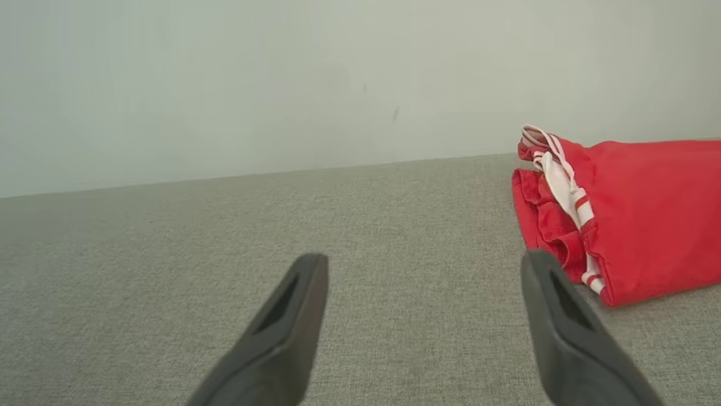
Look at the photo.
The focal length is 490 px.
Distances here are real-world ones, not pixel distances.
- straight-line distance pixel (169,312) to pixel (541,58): 17.6 inches
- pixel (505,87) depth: 21.7 inches
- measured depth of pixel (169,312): 12.2 inches
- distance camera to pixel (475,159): 17.2 inches
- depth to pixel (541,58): 20.8 inches
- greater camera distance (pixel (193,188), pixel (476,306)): pixel (193,188)
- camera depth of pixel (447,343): 9.7 inches
